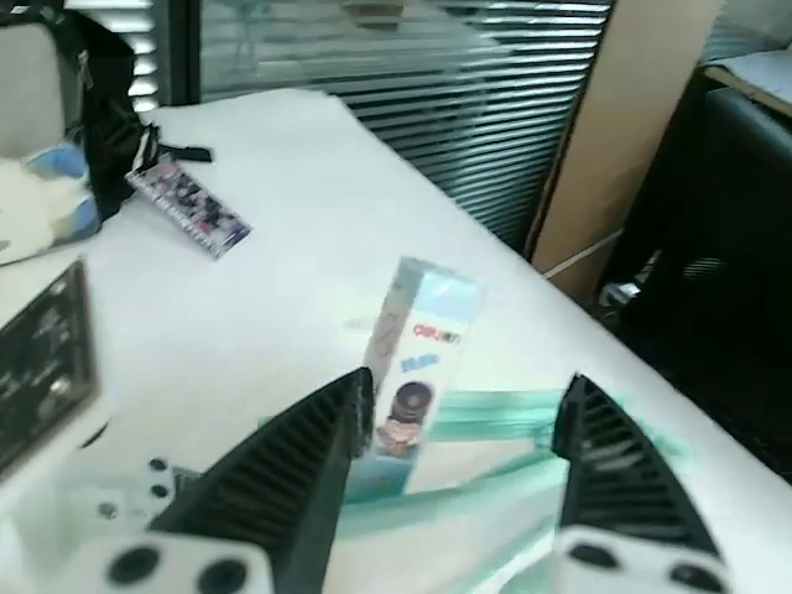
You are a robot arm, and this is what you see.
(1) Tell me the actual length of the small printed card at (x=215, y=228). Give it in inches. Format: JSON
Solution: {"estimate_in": 3.8}
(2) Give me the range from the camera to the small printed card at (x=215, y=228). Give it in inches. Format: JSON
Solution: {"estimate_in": 18.6}
